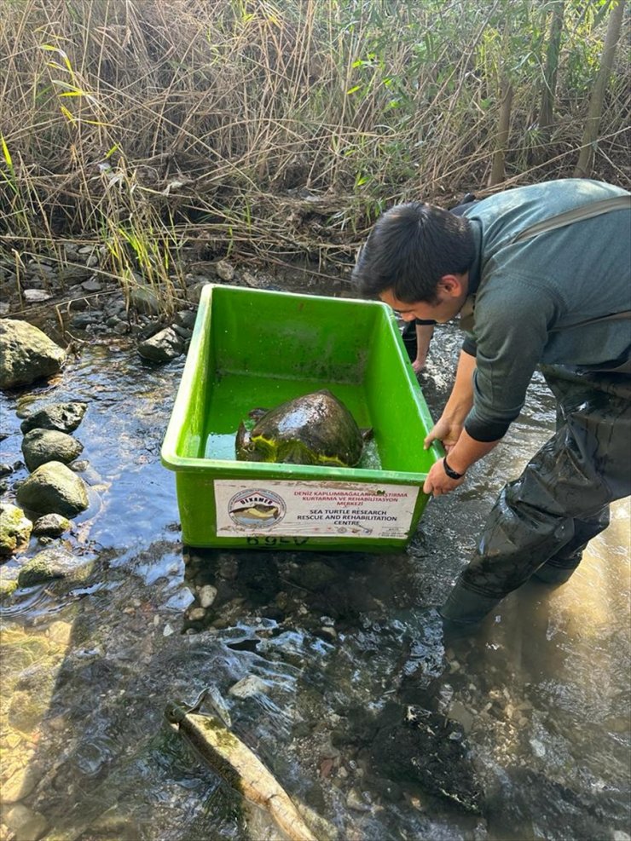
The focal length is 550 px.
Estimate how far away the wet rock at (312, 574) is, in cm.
238.7
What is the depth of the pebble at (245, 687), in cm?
199.5
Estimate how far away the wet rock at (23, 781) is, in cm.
168.2
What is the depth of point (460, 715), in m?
2.002
